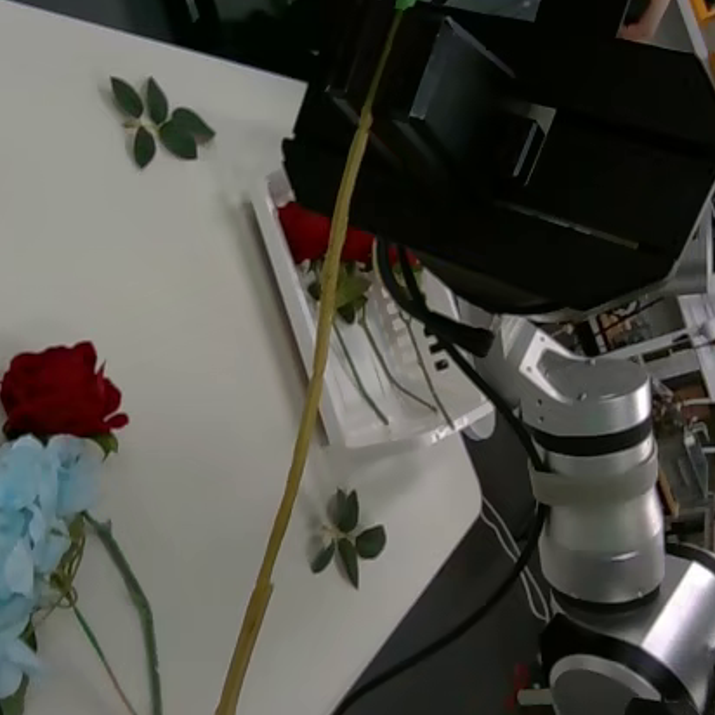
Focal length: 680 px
Can the hand, opened 0.1 m, get around the red rose at <59, 389>? Reply YES or NO. YES
Seen from the camera, which is farther off, the red rose at <59, 389> or the white slotted basket at <344, 412>? the white slotted basket
